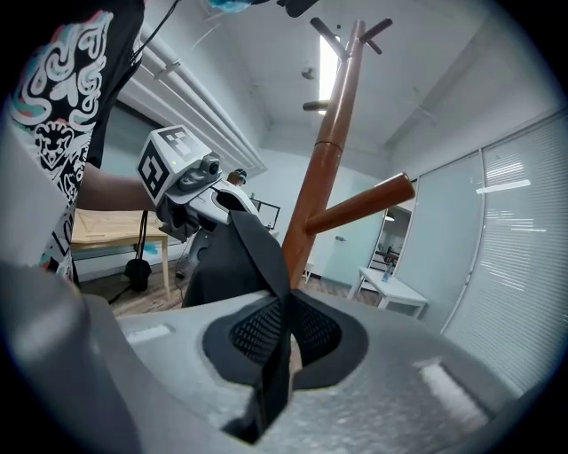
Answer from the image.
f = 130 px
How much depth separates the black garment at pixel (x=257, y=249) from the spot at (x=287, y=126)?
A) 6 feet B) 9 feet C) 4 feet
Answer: B)
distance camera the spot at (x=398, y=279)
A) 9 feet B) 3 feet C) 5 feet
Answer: C)
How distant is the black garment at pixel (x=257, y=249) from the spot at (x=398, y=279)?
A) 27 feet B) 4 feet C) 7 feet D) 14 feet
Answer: C)
